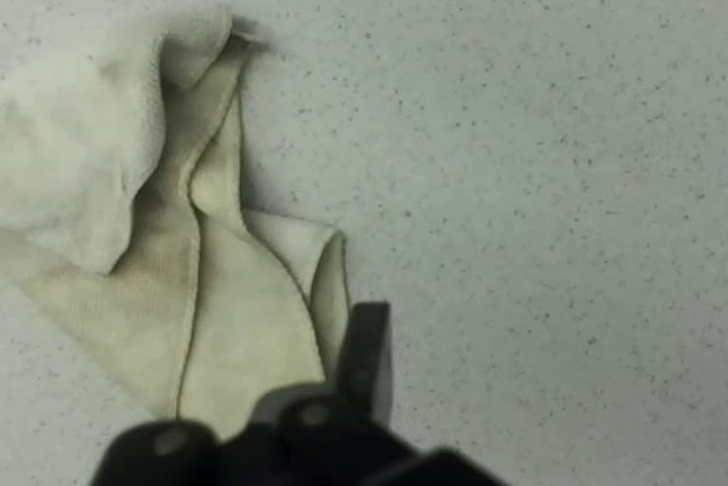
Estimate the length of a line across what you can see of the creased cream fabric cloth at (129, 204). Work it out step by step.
Actual size ~ 16.6 cm
Edge pixels: (39, 60), (253, 402)
Size in the image = sqrt((253 - 39)**2 + (402 - 60)**2) = 403 px
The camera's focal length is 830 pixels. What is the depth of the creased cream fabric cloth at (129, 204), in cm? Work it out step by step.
Distance = focal length * actual size / size in the image = 830 * 16.6 / 403 = 34.2 cm
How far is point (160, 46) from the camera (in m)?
0.307
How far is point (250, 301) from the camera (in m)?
0.354
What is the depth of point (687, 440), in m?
0.384
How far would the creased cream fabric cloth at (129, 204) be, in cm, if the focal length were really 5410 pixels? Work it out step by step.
Distance = focal length * actual size / size in the image = 5410 * 16.6 / 403 = 222.8 cm
